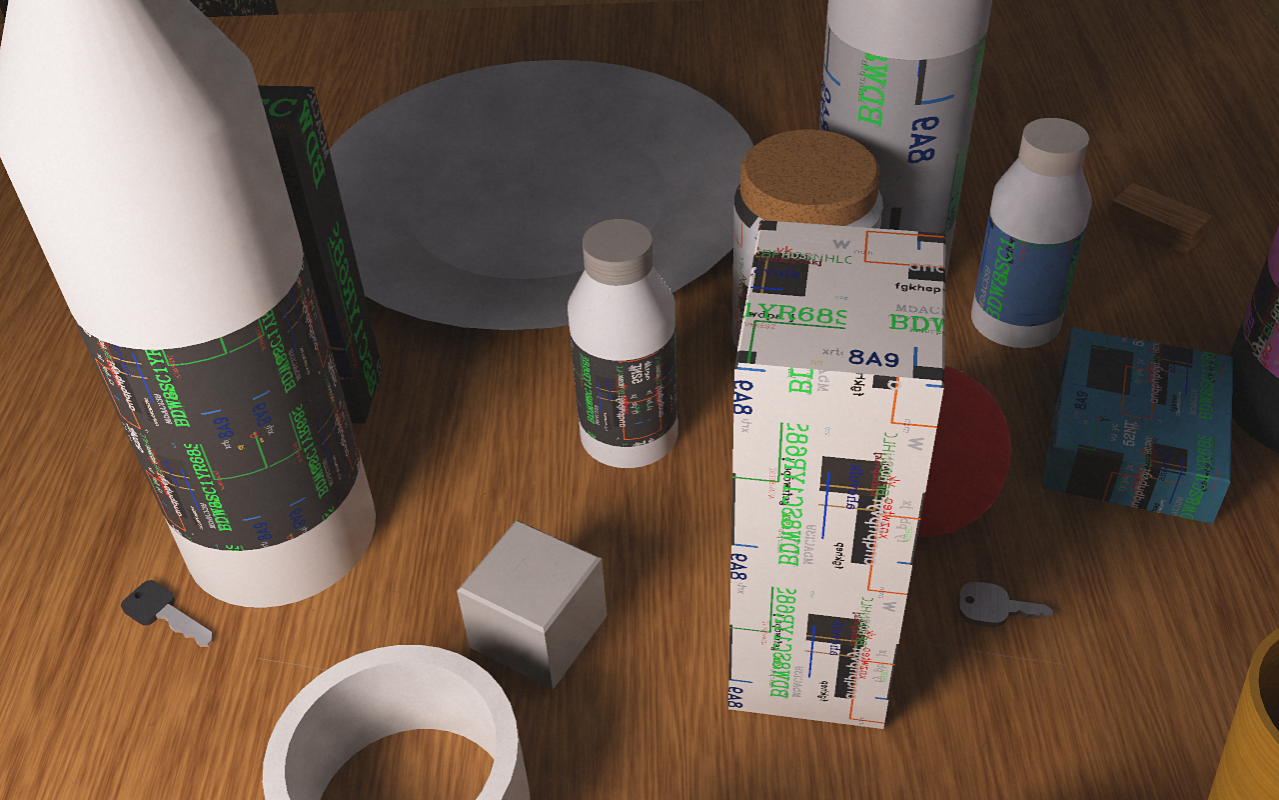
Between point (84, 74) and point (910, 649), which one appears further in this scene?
point (910, 649)

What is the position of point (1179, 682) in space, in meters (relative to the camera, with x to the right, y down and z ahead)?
(0.221, 0.115, 0.533)

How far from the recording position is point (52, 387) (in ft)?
2.242

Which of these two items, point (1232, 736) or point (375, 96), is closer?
point (1232, 736)

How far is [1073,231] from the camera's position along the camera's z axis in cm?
62.7

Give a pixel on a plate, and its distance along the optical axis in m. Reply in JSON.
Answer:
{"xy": [527, 186], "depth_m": 0.788}

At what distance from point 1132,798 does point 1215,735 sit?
47mm

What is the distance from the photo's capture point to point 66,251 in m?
0.442

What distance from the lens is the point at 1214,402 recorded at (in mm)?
603

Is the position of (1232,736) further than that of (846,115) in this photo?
No

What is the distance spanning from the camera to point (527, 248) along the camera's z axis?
74.5cm

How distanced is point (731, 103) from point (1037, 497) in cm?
36.5

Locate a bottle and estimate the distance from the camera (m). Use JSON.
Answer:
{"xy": [624, 348], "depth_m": 0.573}

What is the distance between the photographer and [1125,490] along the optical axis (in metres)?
0.592

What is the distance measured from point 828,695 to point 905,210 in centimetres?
26.3

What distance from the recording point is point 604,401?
0.598m

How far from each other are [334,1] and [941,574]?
94.37 inches

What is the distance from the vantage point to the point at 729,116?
2.659 ft

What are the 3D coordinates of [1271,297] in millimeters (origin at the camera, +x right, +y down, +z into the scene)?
(286, -46, 589)
